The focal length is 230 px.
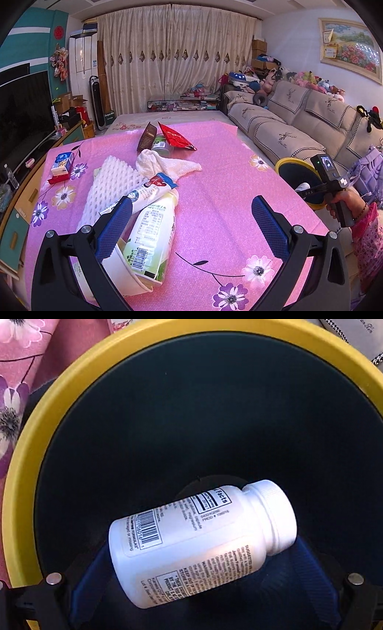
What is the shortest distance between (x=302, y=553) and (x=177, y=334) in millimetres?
144

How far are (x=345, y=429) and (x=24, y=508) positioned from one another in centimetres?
20.3

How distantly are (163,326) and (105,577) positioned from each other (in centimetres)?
14.6

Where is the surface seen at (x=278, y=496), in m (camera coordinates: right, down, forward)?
(0.040, 0.010, 0.099)

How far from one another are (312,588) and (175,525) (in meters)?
0.067

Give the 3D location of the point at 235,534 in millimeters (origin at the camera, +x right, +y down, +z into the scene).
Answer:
(18, 25, 90)

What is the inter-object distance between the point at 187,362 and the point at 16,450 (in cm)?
12.2

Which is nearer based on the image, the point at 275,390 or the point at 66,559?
the point at 66,559

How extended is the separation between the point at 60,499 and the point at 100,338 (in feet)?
1.189

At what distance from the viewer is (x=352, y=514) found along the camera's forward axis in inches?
5.14

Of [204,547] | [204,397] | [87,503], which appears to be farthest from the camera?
[204,397]

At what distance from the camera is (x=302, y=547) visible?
94 millimetres

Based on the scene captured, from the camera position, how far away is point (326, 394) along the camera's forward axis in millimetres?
127

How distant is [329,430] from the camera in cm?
14.2

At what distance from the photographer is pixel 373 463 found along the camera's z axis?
4.35 inches

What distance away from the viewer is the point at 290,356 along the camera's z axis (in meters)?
0.124

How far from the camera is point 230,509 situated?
95 mm

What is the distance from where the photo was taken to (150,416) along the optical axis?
0.166 m

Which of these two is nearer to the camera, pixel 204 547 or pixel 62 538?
pixel 204 547

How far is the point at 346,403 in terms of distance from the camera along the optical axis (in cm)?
11.7

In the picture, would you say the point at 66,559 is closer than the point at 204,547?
No

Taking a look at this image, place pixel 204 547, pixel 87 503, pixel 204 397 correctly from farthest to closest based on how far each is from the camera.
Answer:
1. pixel 204 397
2. pixel 87 503
3. pixel 204 547

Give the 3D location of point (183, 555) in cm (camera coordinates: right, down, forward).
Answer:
(-0.3, 3.2, 8.7)
